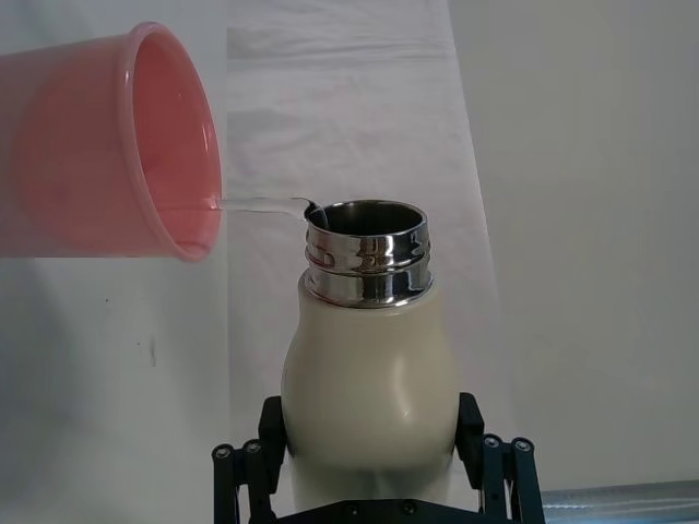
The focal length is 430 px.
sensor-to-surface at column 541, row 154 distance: 81.9 cm
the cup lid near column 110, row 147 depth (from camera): 9.5 cm
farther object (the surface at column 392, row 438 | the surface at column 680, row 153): the surface at column 680, row 153
